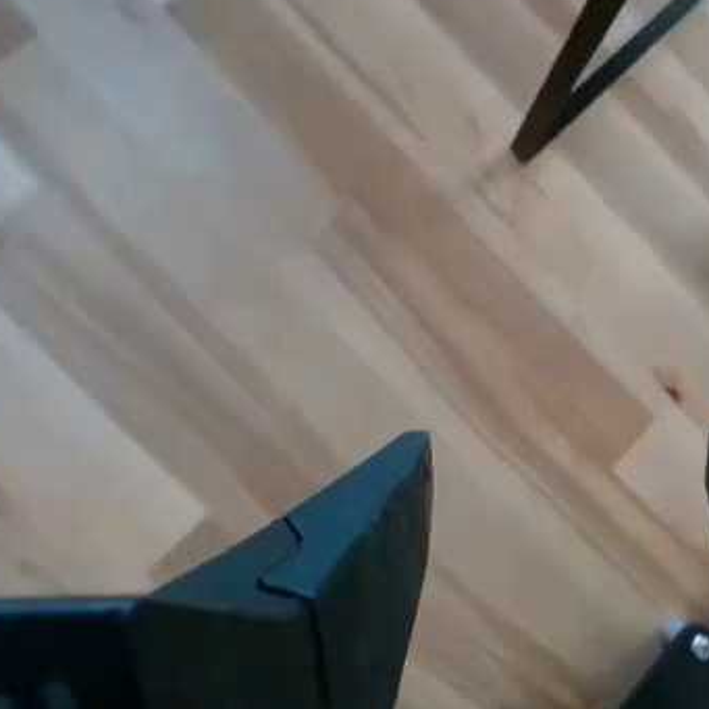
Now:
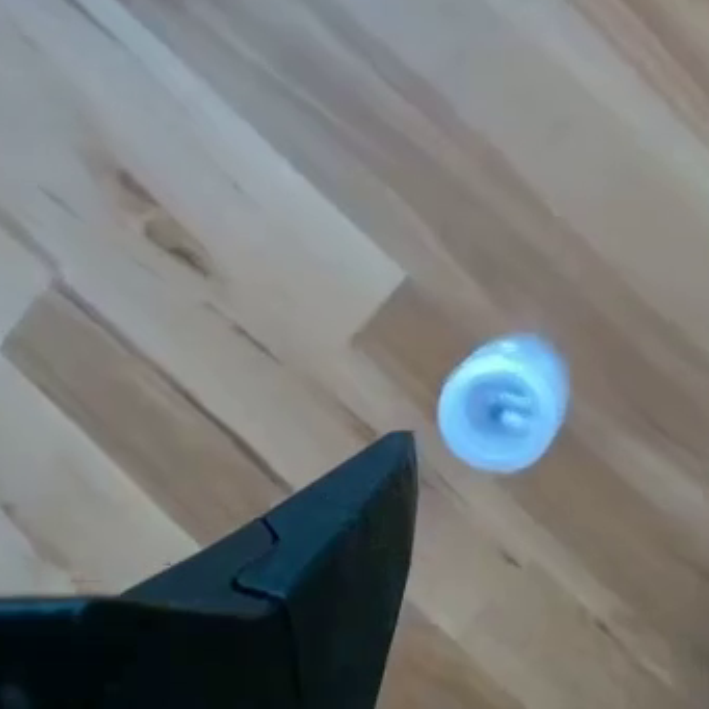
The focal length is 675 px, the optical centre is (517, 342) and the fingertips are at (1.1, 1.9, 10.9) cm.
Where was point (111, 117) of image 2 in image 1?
out of view
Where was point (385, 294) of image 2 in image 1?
[186, 530]
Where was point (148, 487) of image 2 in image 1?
out of view
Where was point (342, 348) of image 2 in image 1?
[140, 578]
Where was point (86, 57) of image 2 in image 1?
out of view
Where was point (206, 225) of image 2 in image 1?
[1, 459]
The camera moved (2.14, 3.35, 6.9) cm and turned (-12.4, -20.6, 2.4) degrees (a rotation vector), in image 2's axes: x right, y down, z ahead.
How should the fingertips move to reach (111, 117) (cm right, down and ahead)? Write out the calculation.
Same point in image 1: out of view, so can't triangulate
Depth: about 24.6 cm
Right of the camera: about -15.0 cm
Down from the camera: about -8.3 cm
From the fingertips = (right, down, depth) - fingertips = (-15.0, -8.3, 24.6) - (1.1, 1.9, 10.9) = (-16.1, -10.2, 13.7) cm
Between the fingers? no
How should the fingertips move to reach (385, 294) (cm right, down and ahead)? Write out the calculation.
Same point in image 1: (186, 530)
Lens distortion: small
With the camera's turn undone = (186, 530) rotated by (12.4, 20.6, -2.4) degrees = (463, 375)
Shift in y = 375 - 294 = 81 px
Pixels from centre = 375 - 342 = 33 px
Depth = (focal length * move down - pixels from centre * move ahead) / shift = (675 * 3.35 - 33 * 6.9) / 81 = (2261.25 - 227.7) / 81 = 2033.55 / 81 = 25.1 cm
Right of the camera = (x - centre x) * depth / focal length = (385 - 517) * 25.1 / 675 = -4.9 cm
Down from the camera = (y - centre y) * depth / focal length = (294 - 342) * 25.1 / 675 = -1.8 cm
From the fingertips = (right, down, depth) - fingertips = (-4.9, -1.8, 25.1) - (1.1, 1.9, 10.9) = (-6.0, -3.7, 14.2) cm
Between the fingers? no
